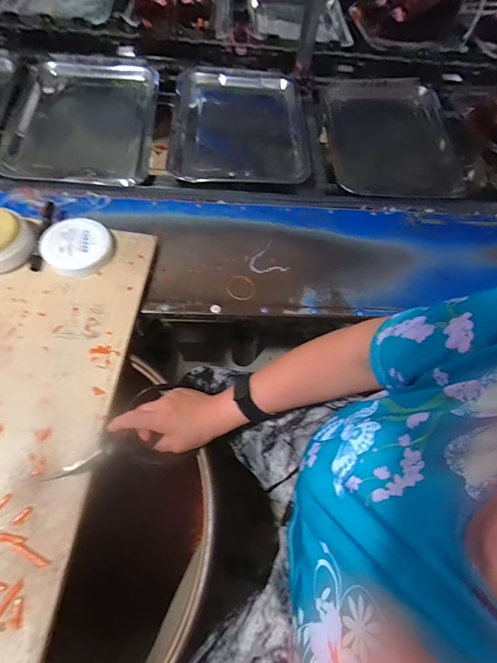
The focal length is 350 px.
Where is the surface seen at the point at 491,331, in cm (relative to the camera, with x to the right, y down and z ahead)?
(16.3, 0.0, 23.2)

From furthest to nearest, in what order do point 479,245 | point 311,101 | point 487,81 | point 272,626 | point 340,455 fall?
point 487,81
point 311,101
point 479,245
point 272,626
point 340,455

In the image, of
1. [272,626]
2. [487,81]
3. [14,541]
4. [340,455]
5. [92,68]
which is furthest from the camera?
[487,81]

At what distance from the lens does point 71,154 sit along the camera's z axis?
4.229 ft

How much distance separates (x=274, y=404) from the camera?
412 millimetres

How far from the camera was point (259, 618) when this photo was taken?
43.8 centimetres

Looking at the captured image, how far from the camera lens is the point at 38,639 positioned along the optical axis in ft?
1.153

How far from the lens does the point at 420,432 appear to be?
230 mm

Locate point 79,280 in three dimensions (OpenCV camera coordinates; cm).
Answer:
(-26.4, -7.9, 54.0)

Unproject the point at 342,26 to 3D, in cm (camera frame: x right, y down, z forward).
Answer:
(28.6, -92.5, 104.9)

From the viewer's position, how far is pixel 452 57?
99.6cm

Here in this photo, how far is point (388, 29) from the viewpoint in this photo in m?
1.221

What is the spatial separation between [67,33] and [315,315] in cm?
94.5

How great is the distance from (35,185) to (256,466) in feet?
2.099

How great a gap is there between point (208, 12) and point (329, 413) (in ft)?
3.605

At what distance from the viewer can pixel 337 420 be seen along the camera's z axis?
1.048ft

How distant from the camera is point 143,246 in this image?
58.5cm

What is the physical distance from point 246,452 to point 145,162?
55.6 centimetres

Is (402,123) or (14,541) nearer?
(14,541)

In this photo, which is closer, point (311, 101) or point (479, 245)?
point (479, 245)

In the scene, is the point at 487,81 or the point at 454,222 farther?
the point at 487,81

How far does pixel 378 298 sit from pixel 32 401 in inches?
21.49
